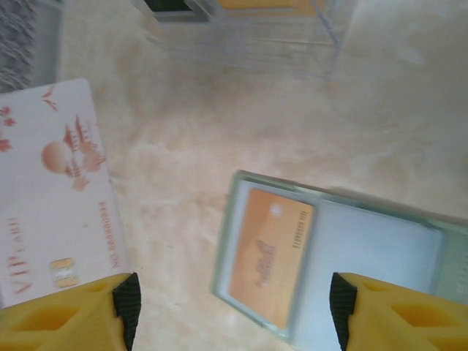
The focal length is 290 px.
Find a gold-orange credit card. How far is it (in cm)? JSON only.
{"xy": [275, 232], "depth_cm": 20.1}
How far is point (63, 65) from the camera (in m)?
0.569
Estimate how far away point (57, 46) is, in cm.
60.7
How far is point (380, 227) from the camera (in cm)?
15.6
